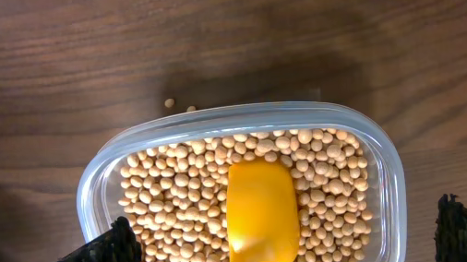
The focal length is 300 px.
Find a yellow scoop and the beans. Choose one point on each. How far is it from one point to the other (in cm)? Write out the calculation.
Yellow scoop: pixel (260, 215), depth ≈ 15.5 cm
Beans: pixel (159, 208), depth ≈ 16.5 cm
Offset across the image ≈ 5.7 cm
Depth offset = 16.5 − 15.5 = 1.0 cm
Total distance = √(offset across the image² + depth offset²) = √(5.7² + 1.0²) = 5.8 cm
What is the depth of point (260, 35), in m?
0.20
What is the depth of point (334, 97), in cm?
20.8
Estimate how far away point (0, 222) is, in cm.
22.8
